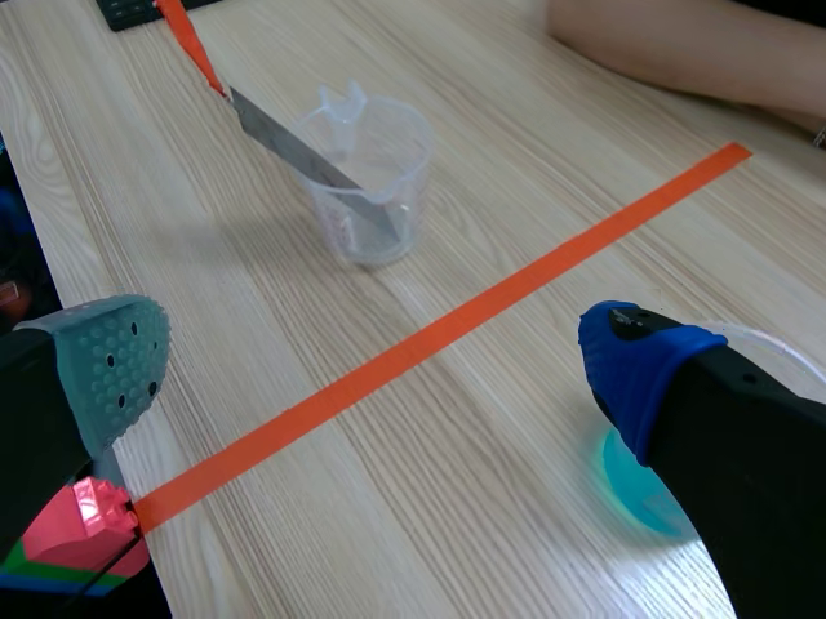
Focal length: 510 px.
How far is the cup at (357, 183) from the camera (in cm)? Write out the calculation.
Real size ≈ 11.4 cm
Edges: (347, 259), (369, 97)
Size in pixels = sqrt((369 - 347)^2 + (259 - 97)^2) = 163 px
Depth = focal length * real size / size in pixels = 510 * 11.4 / 163 = 35.7 cm
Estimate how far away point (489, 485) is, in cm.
29.5
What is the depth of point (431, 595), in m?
0.265
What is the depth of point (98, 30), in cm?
55.7
